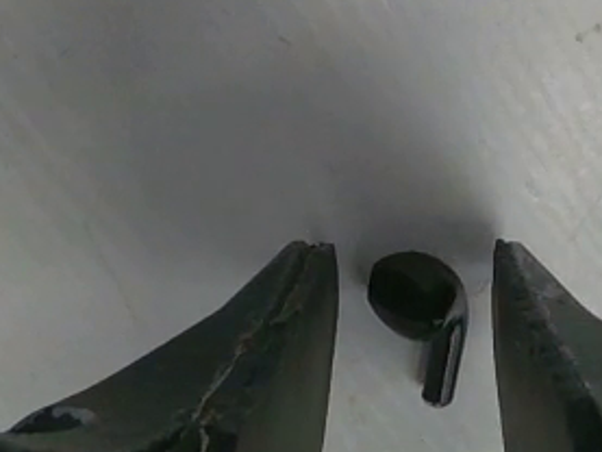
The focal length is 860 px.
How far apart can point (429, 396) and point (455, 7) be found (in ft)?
0.24

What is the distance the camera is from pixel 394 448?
0.561 feet

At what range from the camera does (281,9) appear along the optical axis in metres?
0.14

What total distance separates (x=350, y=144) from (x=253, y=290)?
3.9 cm

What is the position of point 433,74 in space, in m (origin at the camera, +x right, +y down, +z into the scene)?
(0.022, -0.025, 0.139)

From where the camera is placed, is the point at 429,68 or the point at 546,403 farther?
the point at 429,68

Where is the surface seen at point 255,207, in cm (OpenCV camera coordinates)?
(-0.8, -0.3, 15.1)

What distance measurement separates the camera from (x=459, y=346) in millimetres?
158

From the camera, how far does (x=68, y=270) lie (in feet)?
0.52

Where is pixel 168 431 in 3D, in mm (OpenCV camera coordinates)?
(-10, 16, 71)

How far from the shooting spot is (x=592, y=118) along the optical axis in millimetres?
141

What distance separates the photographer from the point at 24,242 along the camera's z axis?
156 mm

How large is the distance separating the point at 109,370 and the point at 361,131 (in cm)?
6.6

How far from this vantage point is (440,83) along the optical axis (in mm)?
140

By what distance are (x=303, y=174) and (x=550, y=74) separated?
1.79 inches

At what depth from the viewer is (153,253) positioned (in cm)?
15.5

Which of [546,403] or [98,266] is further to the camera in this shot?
[98,266]

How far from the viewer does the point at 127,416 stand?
0.252 ft

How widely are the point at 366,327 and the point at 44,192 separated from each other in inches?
2.42

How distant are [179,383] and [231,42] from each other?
0.07 meters
